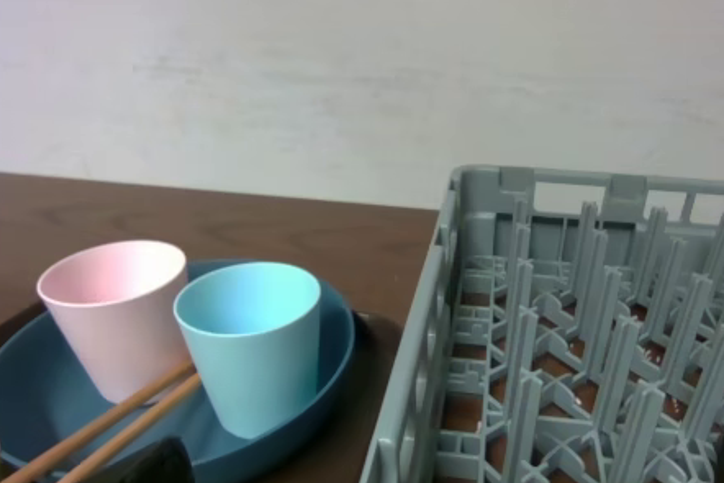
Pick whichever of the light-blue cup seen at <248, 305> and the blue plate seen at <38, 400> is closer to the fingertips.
light-blue cup
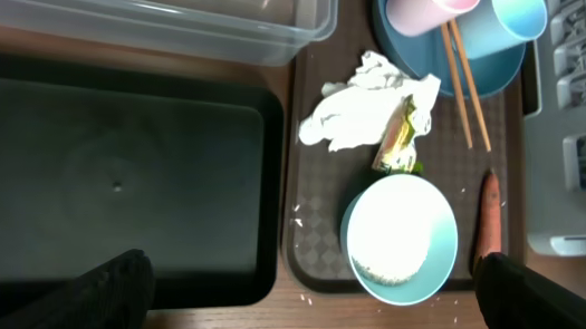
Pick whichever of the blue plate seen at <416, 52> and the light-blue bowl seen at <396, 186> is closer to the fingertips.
light-blue bowl
